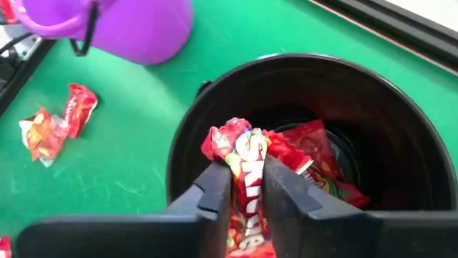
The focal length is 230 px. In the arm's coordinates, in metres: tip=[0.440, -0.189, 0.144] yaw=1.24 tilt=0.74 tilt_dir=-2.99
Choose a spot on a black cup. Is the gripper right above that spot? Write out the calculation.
Black cup: at (291, 89)
Spot straight below the gripper: (250, 167)
Gap right in the picture ≈ 0.015 m
Gap up in the picture ≈ 0.061 m
Picture right, in the arm's axes = (cos(yaw), sin(yaw)) = (cos(1.24), sin(1.24)) = (0.325, 0.946)
Picture up, in the arm's axes = (-sin(yaw), cos(yaw)) = (-0.946, 0.325)
Move = gap right × picture right + gap up × picture up = 0.015 × (0.325, 0.946) + 0.061 × (-0.946, 0.325) = (-0.053, 0.034) m
New position = tip + move = (0.440, -0.189) + (-0.053, 0.034) = (0.387, -0.155) m
Length of the move = √((-0.053)² + 0.034²) = 0.063 m
Lined up (within 0.02 m)? 0.063 ≥ 0.02, so no
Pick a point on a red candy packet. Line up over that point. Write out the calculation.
Red candy packet: at (81, 101)
Spot straight below the gripper: (250, 167)
Gap right in the picture ≈ -0.290 m
Gap up in the picture ≈ 0.118 m
Picture right, in the arm's axes = (cos(yaw), sin(yaw)) = (cos(1.24), sin(1.24)) = (0.325, 0.946)
Picture up, in the arm's axes = (-sin(yaw), cos(yaw)) = (-0.946, 0.325)
Move = gap right × picture right + gap up × picture up = -0.290 × (0.325, 0.946) + 0.118 × (-0.946, 0.325) = (-0.206, -0.236) m
New position = tip + move = (0.440, -0.189) + (-0.206, -0.236) = (0.234, -0.425) m
Length of the move = √((-0.206)² + (-0.236)²) = 0.313 m
Lined up before moving (within 0.02 m)? 0.313 ≥ 0.02, so no
